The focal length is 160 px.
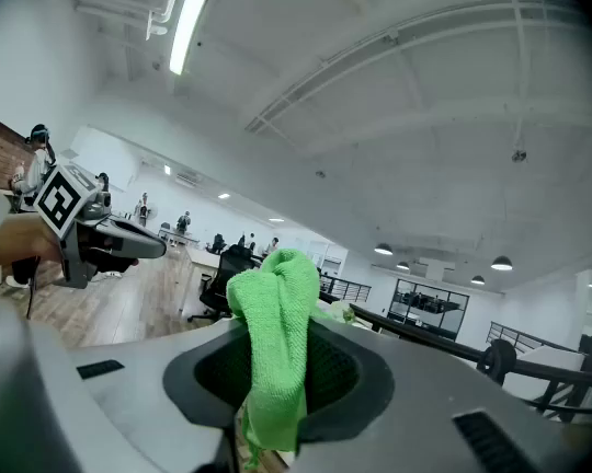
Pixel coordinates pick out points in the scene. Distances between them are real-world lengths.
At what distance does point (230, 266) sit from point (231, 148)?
228.4 centimetres

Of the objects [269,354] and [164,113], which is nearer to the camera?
[269,354]

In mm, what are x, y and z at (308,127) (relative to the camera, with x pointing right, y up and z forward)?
(263, 2030, 2785)

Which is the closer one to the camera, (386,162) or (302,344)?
(302,344)

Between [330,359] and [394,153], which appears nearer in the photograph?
[330,359]

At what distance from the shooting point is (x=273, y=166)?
339.5 centimetres

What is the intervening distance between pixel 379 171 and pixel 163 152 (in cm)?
416.1

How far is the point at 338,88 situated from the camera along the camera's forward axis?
192.2 centimetres

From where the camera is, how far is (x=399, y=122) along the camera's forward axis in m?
2.072

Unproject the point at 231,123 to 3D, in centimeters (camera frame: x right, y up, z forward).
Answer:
(-124.0, 228.1, 279.4)

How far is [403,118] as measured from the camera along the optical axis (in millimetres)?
1992

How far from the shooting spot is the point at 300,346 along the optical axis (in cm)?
8.6

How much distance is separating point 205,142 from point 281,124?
148.7 cm

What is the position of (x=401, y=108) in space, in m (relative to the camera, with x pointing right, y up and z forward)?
(1.566, 1.837, 1.863)

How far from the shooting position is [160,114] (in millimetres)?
2063

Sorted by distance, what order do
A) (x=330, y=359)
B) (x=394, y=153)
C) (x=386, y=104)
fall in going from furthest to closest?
1. (x=394, y=153)
2. (x=386, y=104)
3. (x=330, y=359)

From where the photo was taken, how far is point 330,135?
281.3 cm

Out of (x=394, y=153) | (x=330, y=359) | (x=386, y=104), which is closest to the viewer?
(x=330, y=359)

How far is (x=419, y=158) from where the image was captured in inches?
97.82

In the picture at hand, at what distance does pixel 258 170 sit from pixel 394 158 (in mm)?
2676

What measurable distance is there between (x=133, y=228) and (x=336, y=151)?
358.3cm

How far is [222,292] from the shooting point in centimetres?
214.6

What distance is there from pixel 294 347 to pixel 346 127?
3291mm
